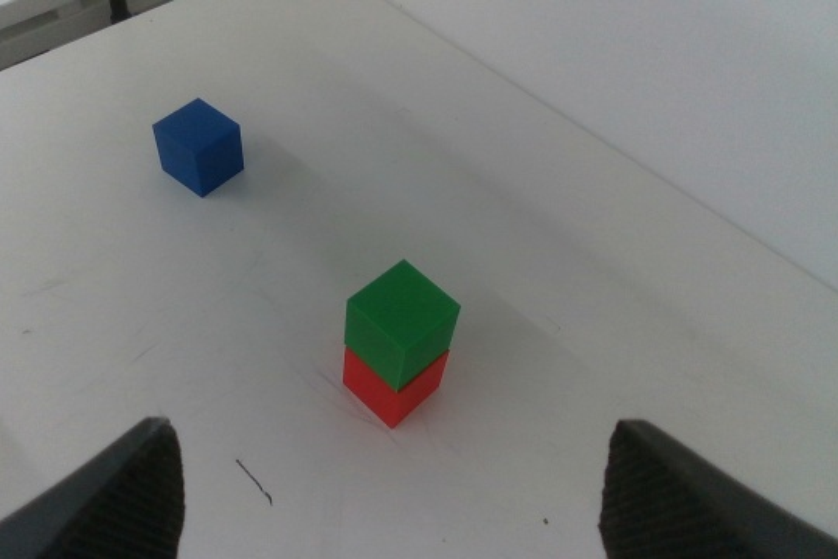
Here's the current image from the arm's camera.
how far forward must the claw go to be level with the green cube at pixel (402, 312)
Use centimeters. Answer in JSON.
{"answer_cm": 28.2}
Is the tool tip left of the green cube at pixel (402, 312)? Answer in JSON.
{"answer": true}
